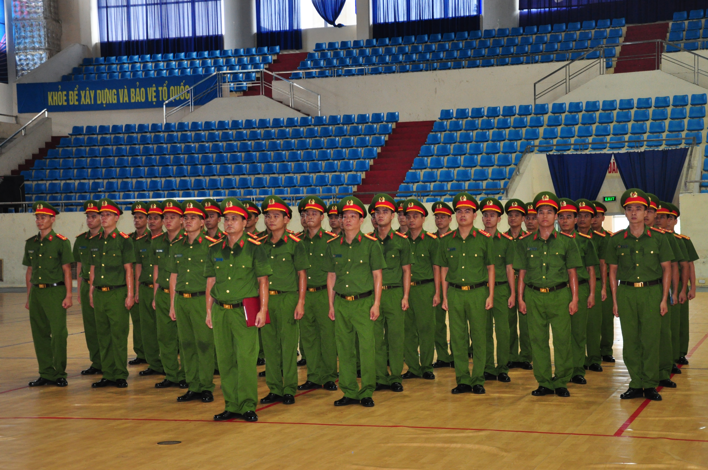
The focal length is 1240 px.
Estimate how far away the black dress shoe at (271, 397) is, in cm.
1080.3
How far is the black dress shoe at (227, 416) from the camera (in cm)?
985.5
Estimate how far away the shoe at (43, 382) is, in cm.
1249.5
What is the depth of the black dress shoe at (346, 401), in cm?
1043.4
